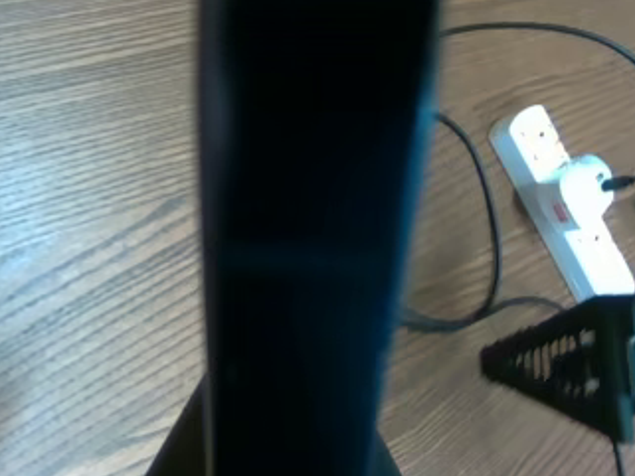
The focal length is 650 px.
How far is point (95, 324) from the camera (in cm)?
36.3
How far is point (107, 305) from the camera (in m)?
0.368
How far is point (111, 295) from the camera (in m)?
0.371
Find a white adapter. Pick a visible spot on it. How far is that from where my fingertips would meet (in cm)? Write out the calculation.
Where the fingertips would meet: pixel (245, 404), depth ~ 9.5 cm
White adapter: pixel (554, 178), depth ~ 53.2 cm
Forward = object depth - fingertip depth = 53.2 - 9.5 = 43.7 cm
Right of the fingertips ~ 25.2 cm
Down from the fingertips ~ -3.2 cm
Straight-line distance = sqrt(forward**2 + right**2 + down**2) = sqrt(43.7**2 + 25.2**2 + (-3.2)**2) = 50.5 cm
